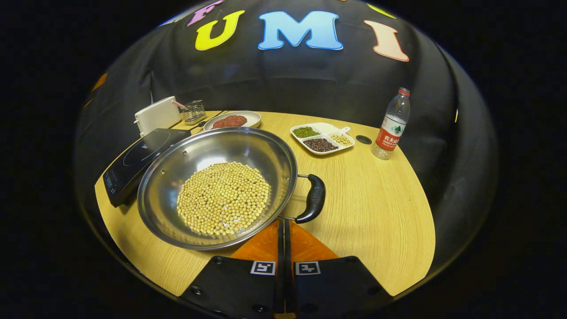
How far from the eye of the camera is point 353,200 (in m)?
0.24

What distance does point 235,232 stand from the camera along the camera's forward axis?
0.576 ft

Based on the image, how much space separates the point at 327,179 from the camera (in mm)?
283

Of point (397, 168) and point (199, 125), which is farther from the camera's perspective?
point (199, 125)

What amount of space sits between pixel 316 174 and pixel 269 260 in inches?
9.38

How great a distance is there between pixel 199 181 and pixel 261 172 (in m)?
0.13

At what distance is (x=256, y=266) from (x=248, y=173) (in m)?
0.22

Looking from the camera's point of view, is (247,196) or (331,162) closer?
(247,196)

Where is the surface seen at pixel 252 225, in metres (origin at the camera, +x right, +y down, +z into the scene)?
(-0.048, 0.104, 0.187)

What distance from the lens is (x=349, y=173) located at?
295 millimetres

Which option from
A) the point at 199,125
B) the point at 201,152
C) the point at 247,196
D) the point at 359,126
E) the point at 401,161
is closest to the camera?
the point at 247,196

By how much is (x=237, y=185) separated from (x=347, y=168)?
0.804 feet

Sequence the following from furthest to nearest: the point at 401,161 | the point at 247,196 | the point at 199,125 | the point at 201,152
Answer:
the point at 199,125 → the point at 401,161 → the point at 201,152 → the point at 247,196

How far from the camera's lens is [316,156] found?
1.131ft

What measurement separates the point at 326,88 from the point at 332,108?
102 millimetres

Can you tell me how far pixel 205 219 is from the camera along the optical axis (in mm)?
186

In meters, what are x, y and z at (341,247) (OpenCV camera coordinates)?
(0.085, 0.143, 0.164)

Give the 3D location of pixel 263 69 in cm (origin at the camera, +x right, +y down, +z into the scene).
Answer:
(-9.2, -45.7, 48.7)

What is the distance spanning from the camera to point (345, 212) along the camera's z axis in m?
0.22

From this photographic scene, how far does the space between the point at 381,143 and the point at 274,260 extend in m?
0.39

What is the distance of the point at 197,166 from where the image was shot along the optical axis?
0.28 m

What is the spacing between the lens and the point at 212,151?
298mm
